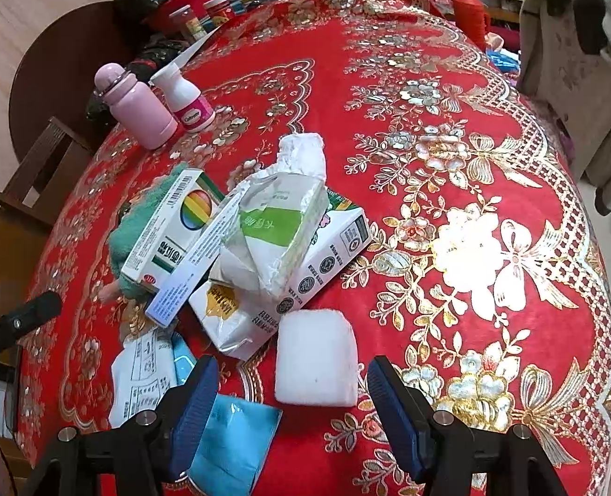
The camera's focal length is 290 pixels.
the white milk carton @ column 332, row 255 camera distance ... 17.1 cm
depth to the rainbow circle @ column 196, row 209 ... 22.0 cm
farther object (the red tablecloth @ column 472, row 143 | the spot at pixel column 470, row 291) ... The red tablecloth @ column 472, row 143
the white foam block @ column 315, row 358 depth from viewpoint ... 11.4 cm
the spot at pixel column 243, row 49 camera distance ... 55.8 cm
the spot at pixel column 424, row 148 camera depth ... 22.9 cm
